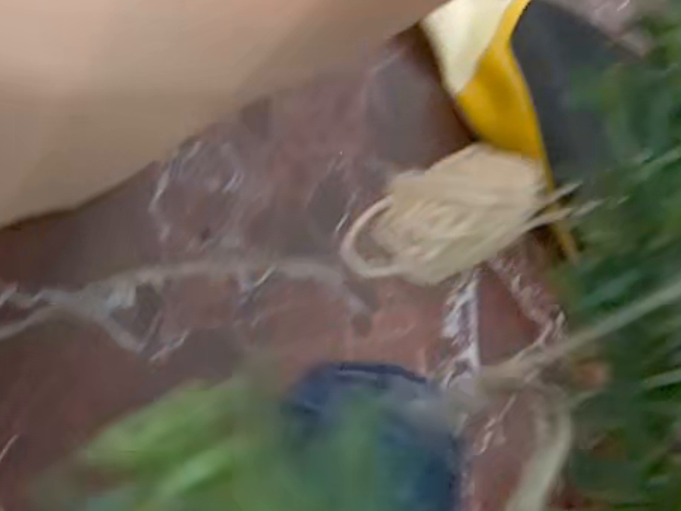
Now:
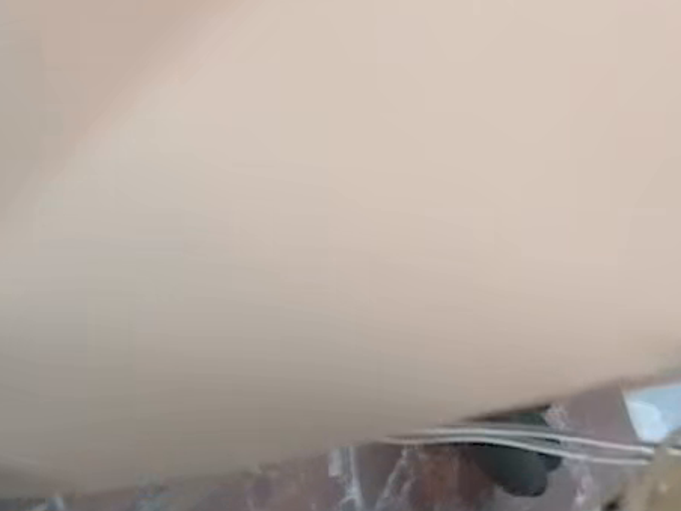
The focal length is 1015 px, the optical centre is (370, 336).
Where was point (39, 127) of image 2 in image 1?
out of view
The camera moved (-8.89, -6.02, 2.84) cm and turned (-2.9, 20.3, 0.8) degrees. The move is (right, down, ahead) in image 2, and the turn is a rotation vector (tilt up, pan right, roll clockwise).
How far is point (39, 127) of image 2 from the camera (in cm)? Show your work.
In image 1: out of view, so can't triangulate
Estimated depth ≈ 5.6 cm
